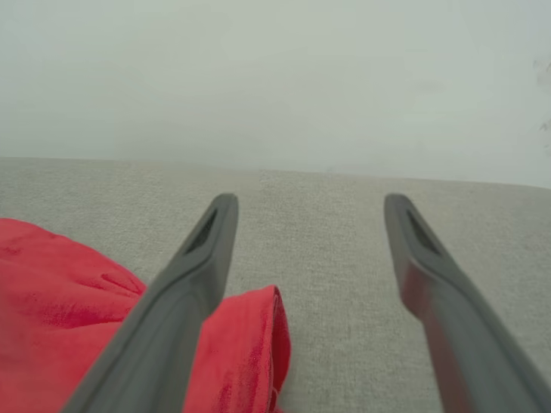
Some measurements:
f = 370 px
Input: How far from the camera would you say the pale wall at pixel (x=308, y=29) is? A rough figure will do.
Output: Looking through the camera, the pale wall at pixel (x=308, y=29) is about 0.52 m away.
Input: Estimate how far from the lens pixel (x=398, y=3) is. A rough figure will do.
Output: Pixel (x=398, y=3) lies at roughly 0.49 m from the camera.
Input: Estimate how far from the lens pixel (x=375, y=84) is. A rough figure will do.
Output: Seen from the camera, pixel (x=375, y=84) lies at a depth of 0.55 m.
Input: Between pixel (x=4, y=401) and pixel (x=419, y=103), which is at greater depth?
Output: Comparing how far pixel (x=4, y=401) and pixel (x=419, y=103) are from the camera, the farther is pixel (x=419, y=103).
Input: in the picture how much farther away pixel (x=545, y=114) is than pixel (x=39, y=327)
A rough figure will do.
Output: The depth gap between pixel (x=39, y=327) and the farther pixel (x=545, y=114) is 0.31 m.
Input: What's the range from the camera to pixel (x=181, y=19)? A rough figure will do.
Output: Looking through the camera, pixel (x=181, y=19) is about 0.54 m away.
